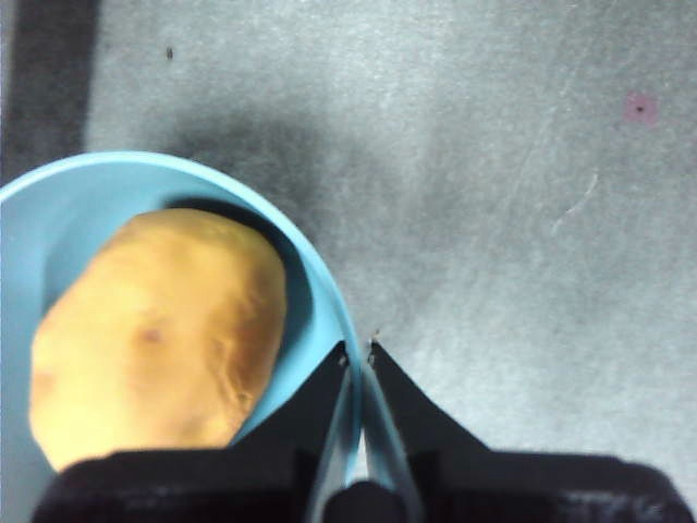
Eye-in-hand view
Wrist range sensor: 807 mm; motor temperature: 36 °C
> Determine the distance from the blue bowl at column 64, row 218 to point column 415, row 198. Tell me briefly.
About 4.2 inches, straight-line.
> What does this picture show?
A dark two-fingered gripper is at the rim of a light blue bowl holding a yellowish-orange, potato-like object, on a grey surface with a dark strip at the upper left.
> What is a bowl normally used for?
A bowl is normally used for holding food or other items.
> the depth at point column 415, row 198? Tell me briefly.
Looks like 6.6 inches.
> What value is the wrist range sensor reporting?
The wrist range sensor is reporting 807 mm.
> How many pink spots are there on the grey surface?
There is one pink spot on the grey surface.
> Which is closer to the camera if you compare the tan-orange potato at column 163, row 326 and point column 75, row 34? Tell me briefly.
The tan-orange potato at column 163, row 326 is closest.
